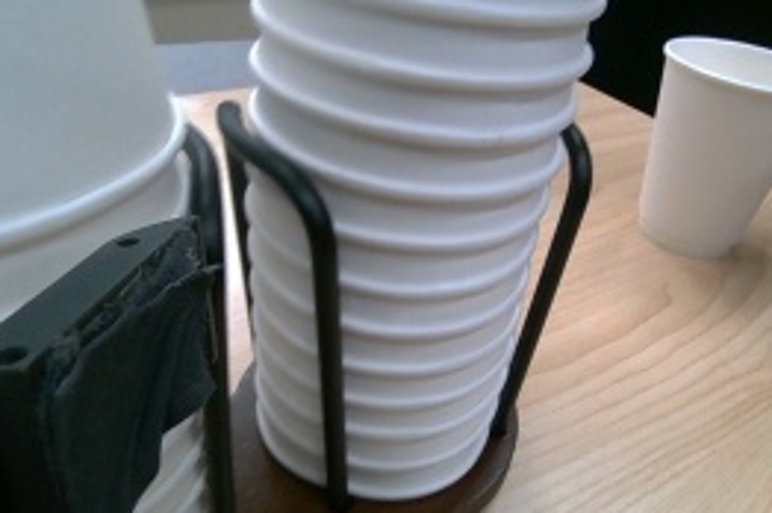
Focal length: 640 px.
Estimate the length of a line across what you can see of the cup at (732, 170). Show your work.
Physical size ≈ 12.6 cm
Opposite edges: (719, 255), (753, 45)
Apparent size = √((753 - 719)² + (255 - 45)²) = 213 px
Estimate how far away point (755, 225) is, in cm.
42.3
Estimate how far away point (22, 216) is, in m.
0.097
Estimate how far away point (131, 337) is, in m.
0.072
